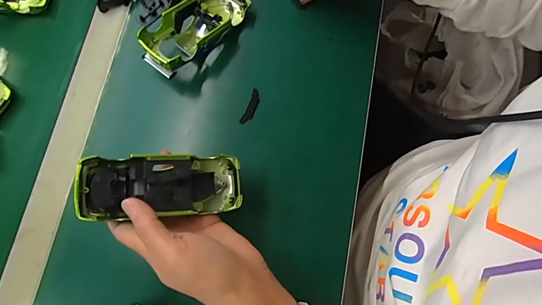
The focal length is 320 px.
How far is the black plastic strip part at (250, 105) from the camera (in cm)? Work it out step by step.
Endpoints: (257, 89), (241, 124)
True size ≈ 4.3 cm
Apparent size = √((257 - 241)² + (124 - 89)²) = 38 px
Depth = focal length × true size / apparent size = 320 × 4.3 / 38 = 36.2 cm
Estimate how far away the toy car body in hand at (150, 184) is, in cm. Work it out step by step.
Endpoints: (73, 189), (240, 184)
True size ≈ 14.6 cm
Apparent size = √((240 - 73)² + (189 - 184)²) = 167 px
Depth = focal length × true size / apparent size = 320 × 14.6 / 167 = 28.0 cm
